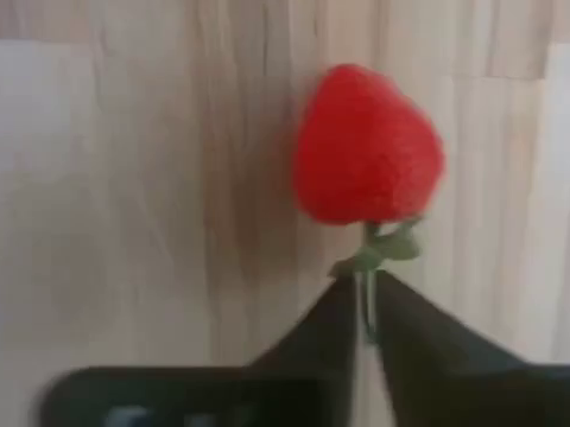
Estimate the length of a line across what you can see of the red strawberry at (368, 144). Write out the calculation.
True span ≈ 3.7 cm
Edges: (296, 144), (441, 144)
Apparent span = 441 - 296 = 145 px
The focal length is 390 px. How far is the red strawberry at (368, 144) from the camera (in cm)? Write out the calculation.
Distance = focal length · true span / apparent span = 390 · 3.7 / 145 = 10.0 cm
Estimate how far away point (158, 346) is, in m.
0.107
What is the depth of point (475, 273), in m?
0.145
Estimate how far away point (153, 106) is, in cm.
9.3
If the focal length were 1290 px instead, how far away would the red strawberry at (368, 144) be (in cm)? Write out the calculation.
Distance = focal length · true span / apparent span = 1290 · 3.7 / 145 = 32.9 cm
